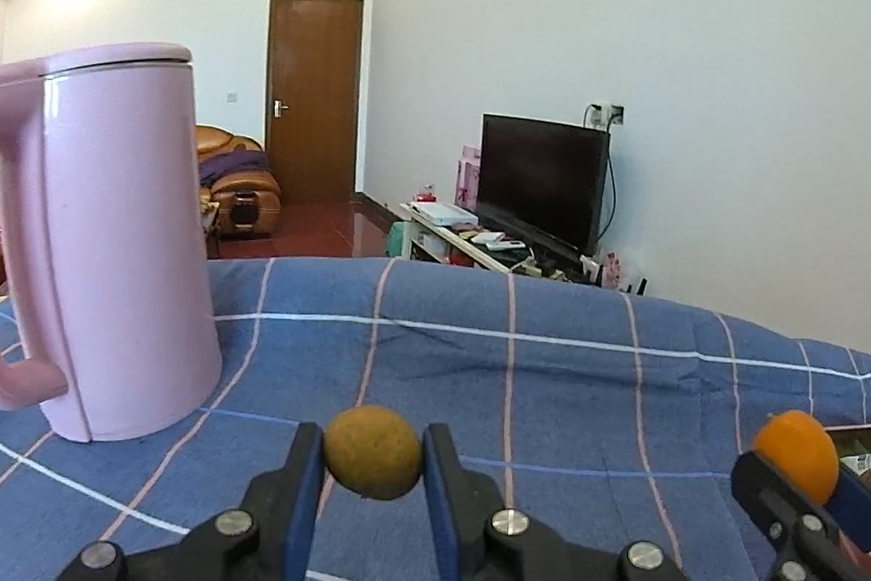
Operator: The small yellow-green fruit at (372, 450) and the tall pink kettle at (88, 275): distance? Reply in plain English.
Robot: That's roughly 170 mm.
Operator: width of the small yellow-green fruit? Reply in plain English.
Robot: That'd be about 25 mm.
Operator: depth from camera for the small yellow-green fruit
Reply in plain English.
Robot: It's about 109 mm away.
